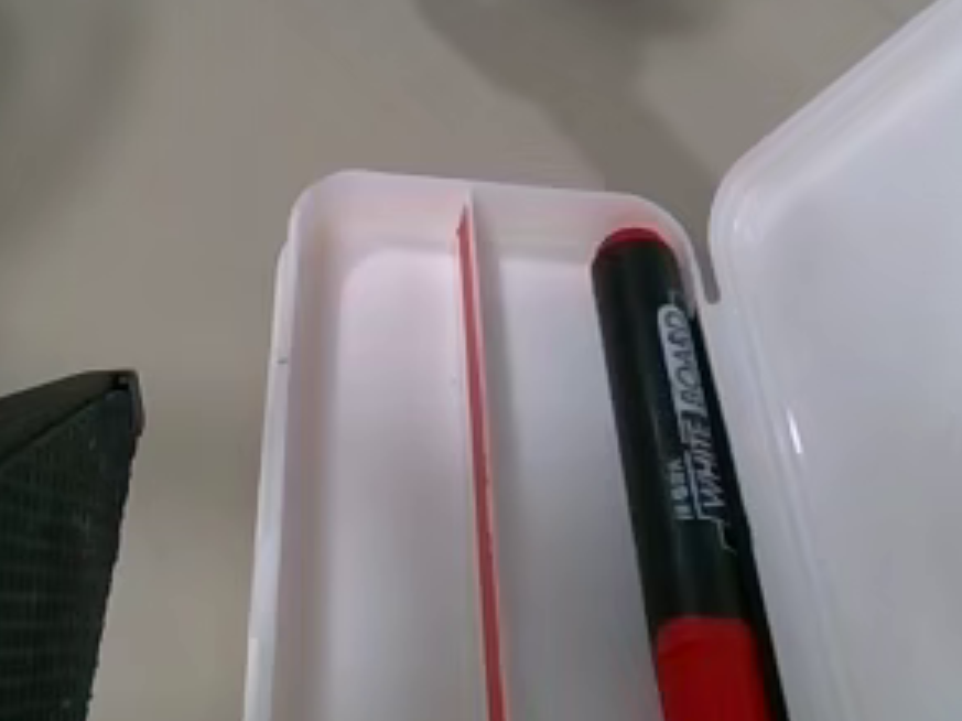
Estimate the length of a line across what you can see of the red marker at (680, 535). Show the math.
True span ≈ 1.9 cm
Edges: (637, 543), (741, 526)
Apparent span = sqrt((741 - 637)^2 + (543 - 526)^2) = 105 px
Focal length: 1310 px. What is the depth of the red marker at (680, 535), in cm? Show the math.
Distance from the camera = focal length * true span / apparent span = 1310 * 1.9 / 105 = 23.7 cm
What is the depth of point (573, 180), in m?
0.311
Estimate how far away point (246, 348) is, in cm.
26.6
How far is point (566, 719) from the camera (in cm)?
22.1
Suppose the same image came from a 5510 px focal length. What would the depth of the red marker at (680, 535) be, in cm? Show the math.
Distance from the camera = focal length * true span / apparent span = 5510 * 1.9 / 105 = 99.7 cm
